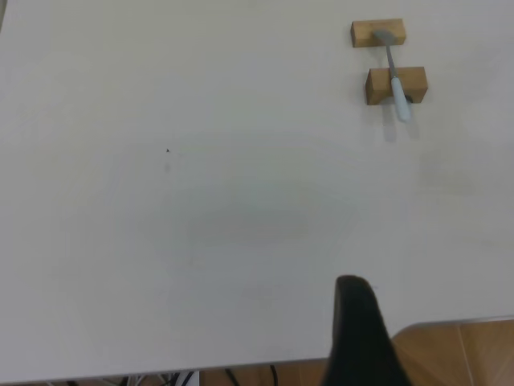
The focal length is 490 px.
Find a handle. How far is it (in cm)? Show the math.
Pixel: (402, 106)
Opposite edges: (396, 77), (405, 121)
Apparent size = sqrt((405 - 396)**2 + (121 - 77)**2) = 45 px
Physical size ~ 5.1 cm
Distance from the camera = focal length * physical size / apparent size = 490 * 5.1 / 45 = 55.5 cm
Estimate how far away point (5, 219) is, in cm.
52.1
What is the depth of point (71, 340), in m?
0.463
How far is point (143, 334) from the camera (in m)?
0.462
